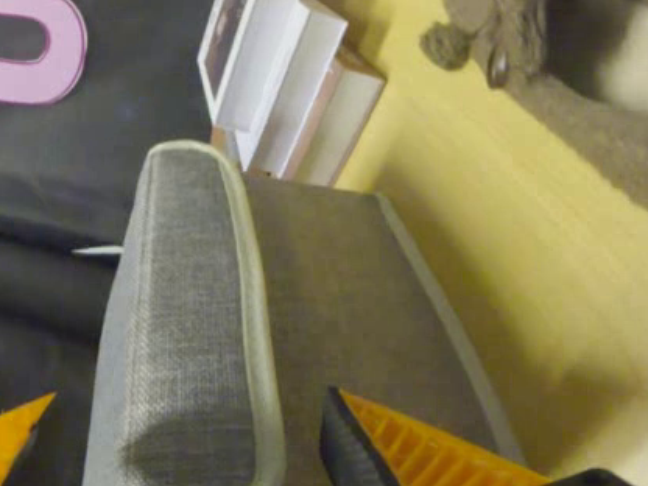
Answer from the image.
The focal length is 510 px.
Which is the far one, pixel (394,164) or pixel (301,299)? Answer: pixel (394,164)
Say the depth of pixel (0,173). Answer: about 94.1 cm
Estimate the true distance between pixel (521,265) and pixel (0,173). Answer: about 106.7 cm
